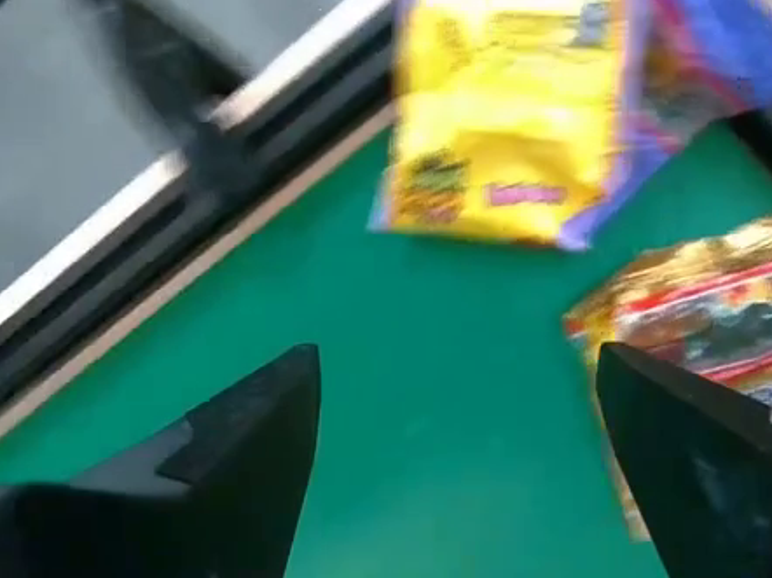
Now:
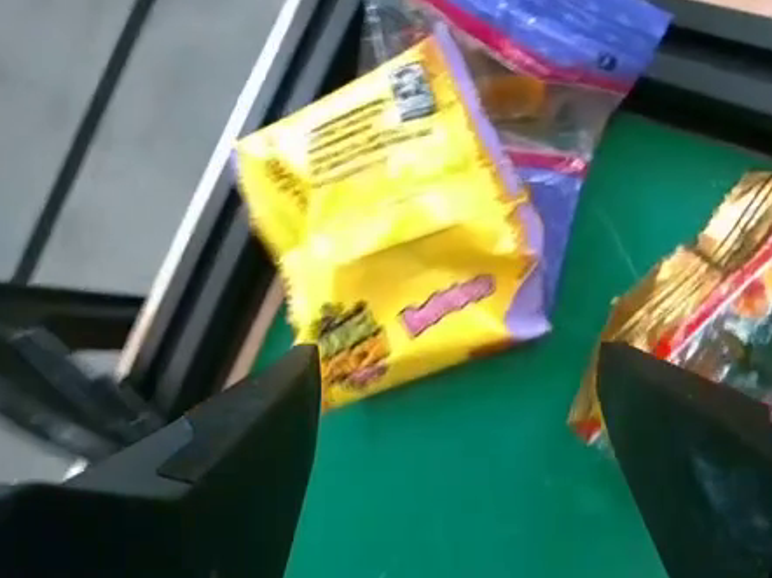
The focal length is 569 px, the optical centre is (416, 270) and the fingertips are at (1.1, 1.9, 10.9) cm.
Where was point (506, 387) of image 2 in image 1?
[531, 273]
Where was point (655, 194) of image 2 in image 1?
[709, 192]
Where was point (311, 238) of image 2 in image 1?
[452, 97]
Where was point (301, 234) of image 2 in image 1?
[441, 87]
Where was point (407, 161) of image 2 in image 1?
[557, 77]
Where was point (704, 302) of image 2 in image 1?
[703, 282]
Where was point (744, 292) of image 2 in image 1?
[733, 288]
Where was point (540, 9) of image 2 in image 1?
[724, 18]
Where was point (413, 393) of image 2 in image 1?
[459, 246]
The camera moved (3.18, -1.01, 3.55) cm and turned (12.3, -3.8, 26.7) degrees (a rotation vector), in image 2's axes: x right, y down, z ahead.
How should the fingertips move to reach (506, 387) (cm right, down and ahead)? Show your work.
In image 1: (531, 273)
Lens distortion: small
With the camera's turn undone = (531, 273) rotated by (-12.3, 3.8, -26.7) degrees = (589, 330)
Parallax in x = 589 - 506 = 83 px
Pixels from centre = 589 - 416 = 173 px
Depth = (focal length × move right - pixels from centre × move ahead) / parallax = (569 × 3.18 - 173 × 3.55) / 83 = (1809.42 - 614.15) / 83 = 1195.27 / 83 = 14.4 cm
Right of the camera = (x - centre x) × depth / focal length = (506 - 416) × 14.4 / 569 = 2.3 cm
Down from the camera = (y - centre y) × depth / focal length = (387 - 270) × 14.4 / 569 = 3.0 cm
Offset = (right, down, depth) - fingertips = (2.3, 3.0, 14.4) - (1.1, 1.9, 10.9) = (1.2, 1.1, 3.5) cm
Would closing now pinch that exact spot? no
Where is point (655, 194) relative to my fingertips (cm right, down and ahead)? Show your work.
In image 1: (709, 192)
Lens distortion: small
With the camera's turn undone = (709, 192) rotated by (-12.3, 3.8, -26.7) degrees = (708, 177)
Parallax in x = 708 - 655 = 53 px
Pixels from centre = 708 - 416 = 292 px
Depth = (focal length × move right - pixels from centre × move ahead) / parallax = (569 × 3.18 - 292 × 3.55) / 53 = (1809.42 - 1036.6) / 53 = 772.82 / 53 = 14.6 cm
Right of the camera = (x - centre x) × depth / focal length = (655 - 416) × 14.6 / 569 = 6.1 cm
Down from the camera = (y - centre y) × depth / focal length = (194 - 270) × 14.6 / 569 = -2.0 cm
Offset = (right, down, depth) - fingertips = (6.1, -2.0, 14.6) - (1.1, 1.9, 10.9) = (5.0, -3.9, 3.7) cm
Would closing now pinch that exact spot? no
